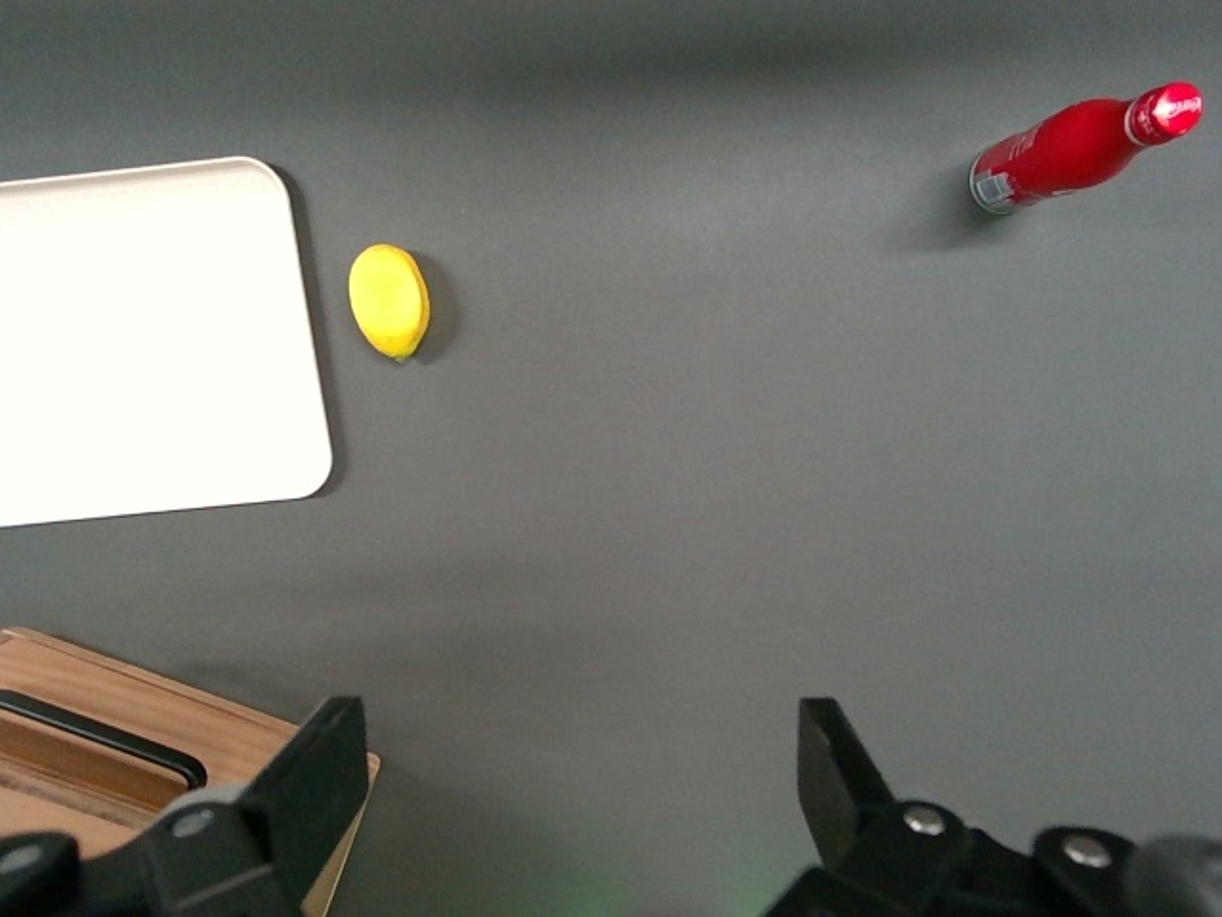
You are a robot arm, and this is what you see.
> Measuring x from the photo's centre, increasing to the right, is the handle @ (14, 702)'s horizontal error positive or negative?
Negative.
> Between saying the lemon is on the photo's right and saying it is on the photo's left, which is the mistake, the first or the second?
The first.
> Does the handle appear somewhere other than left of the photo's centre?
No.
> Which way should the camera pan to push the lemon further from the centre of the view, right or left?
Right.
